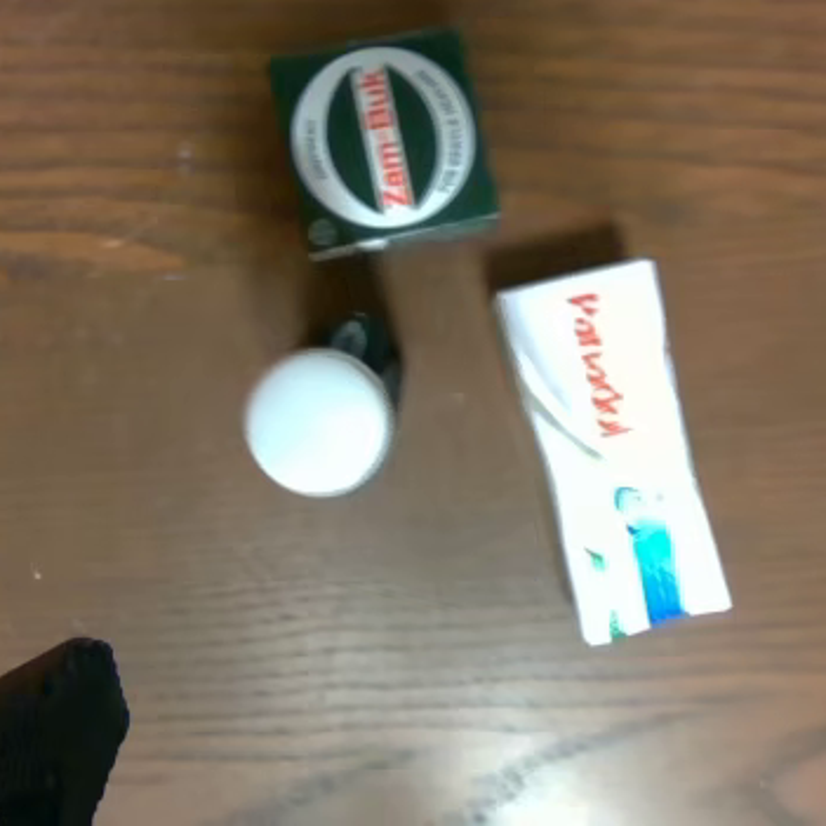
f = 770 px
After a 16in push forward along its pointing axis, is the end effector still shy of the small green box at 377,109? no
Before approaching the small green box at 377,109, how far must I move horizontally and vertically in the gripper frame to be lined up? left by 1.1in / up by 2.0in
